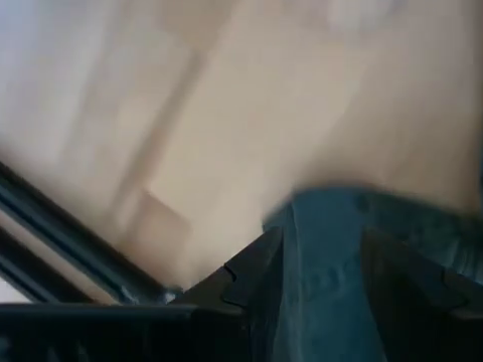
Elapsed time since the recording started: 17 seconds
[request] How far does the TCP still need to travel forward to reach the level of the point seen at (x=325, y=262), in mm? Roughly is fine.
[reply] 78 millimeters
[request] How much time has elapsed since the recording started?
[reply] 17 seconds have elapsed since the recording started.
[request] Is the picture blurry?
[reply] Yes, it is.
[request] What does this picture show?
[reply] A blurry close view shows a dark teal, fabric-like item on a pale tan surface, with black gripper parts along the bottom and dark bars at the left.
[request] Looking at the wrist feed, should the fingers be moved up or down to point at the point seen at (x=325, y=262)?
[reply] down
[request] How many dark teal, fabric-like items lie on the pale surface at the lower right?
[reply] There is one dark teal item there.
